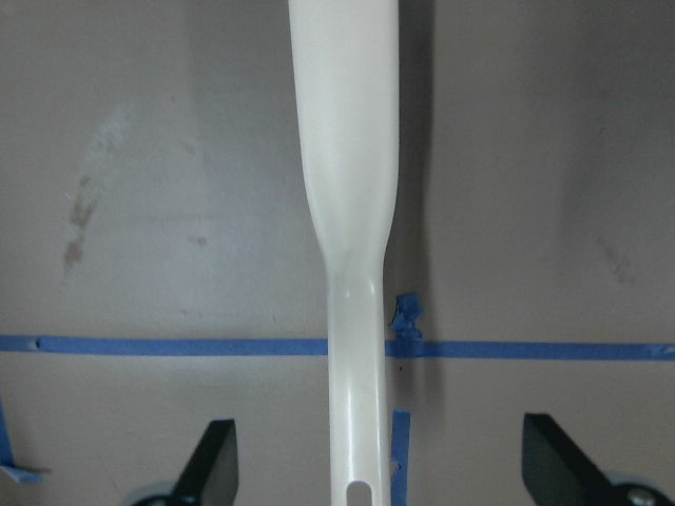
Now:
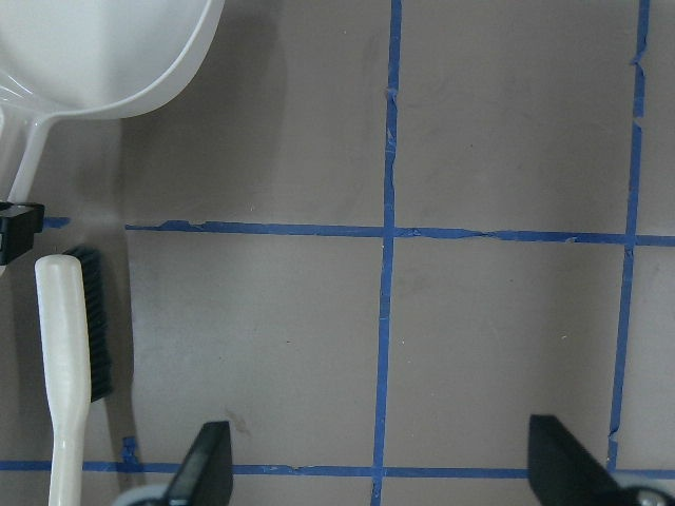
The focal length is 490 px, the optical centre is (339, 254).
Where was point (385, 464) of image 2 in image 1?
out of view
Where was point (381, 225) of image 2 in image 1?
out of view
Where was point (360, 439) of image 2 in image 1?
out of view
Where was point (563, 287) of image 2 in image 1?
out of view
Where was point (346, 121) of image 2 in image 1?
out of view
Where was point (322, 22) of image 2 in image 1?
out of view
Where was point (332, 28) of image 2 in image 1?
out of view
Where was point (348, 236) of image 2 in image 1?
out of view
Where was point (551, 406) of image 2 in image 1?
out of view
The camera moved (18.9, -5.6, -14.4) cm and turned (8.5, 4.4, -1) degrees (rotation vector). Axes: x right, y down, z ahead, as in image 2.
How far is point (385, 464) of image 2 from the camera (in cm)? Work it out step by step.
In image 1: out of view, so can't triangulate
Estimated depth ≈ 48.5 cm
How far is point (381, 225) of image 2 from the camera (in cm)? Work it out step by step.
In image 1: out of view, so can't triangulate
Estimated depth ≈ 46.1 cm
